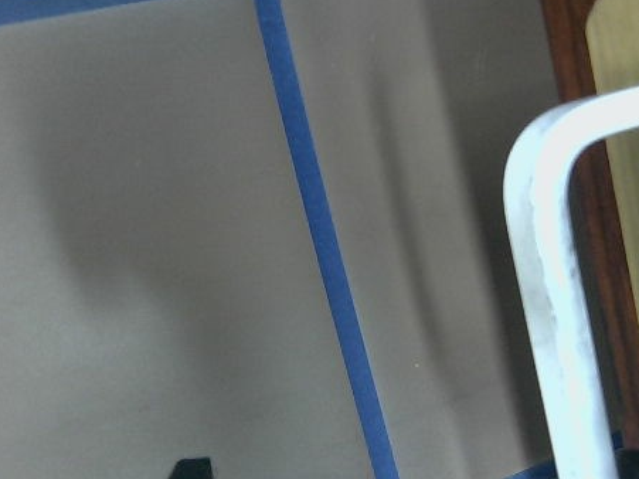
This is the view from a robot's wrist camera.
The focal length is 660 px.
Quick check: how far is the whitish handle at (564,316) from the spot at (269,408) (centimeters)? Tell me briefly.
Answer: Around 15.4 cm, point to point.
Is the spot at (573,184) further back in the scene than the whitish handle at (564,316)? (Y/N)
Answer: Y.
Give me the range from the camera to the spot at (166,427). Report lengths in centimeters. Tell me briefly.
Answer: Looks like 25.4 cm.
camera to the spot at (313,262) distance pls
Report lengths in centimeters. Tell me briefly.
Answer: Maybe 26.1 cm.
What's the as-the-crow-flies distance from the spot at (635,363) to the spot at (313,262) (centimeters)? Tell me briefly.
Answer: roughly 12.7 cm
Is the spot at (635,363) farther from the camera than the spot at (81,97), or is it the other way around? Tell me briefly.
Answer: Farther: the spot at (81,97)
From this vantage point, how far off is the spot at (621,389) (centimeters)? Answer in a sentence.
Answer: I'd say 18.1 cm.
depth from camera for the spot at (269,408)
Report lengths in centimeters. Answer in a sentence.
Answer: The spot at (269,408) sits about 26.2 cm away.
